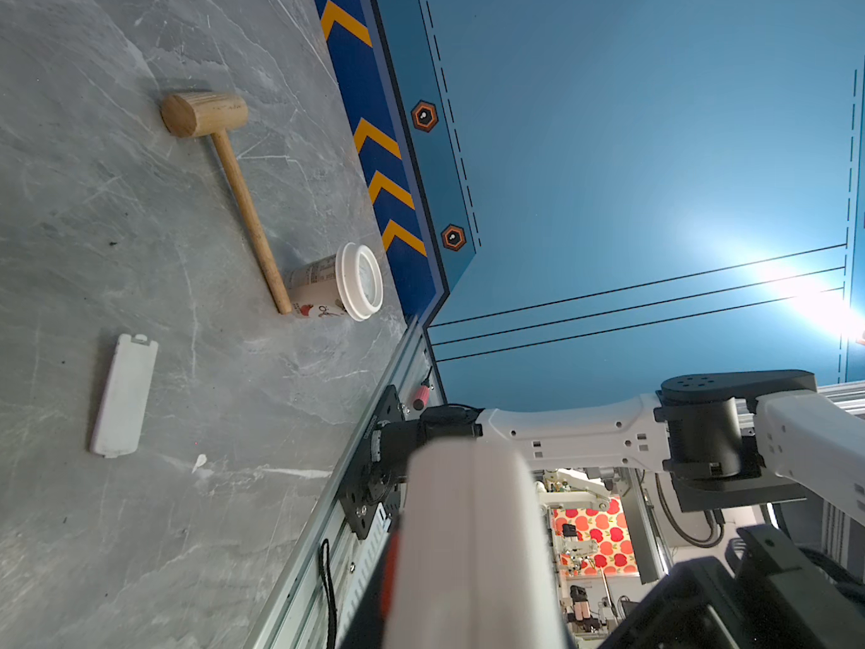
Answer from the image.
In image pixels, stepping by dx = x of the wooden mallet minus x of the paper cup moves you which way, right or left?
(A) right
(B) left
B
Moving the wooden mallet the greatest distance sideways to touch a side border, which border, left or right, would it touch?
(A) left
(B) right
B
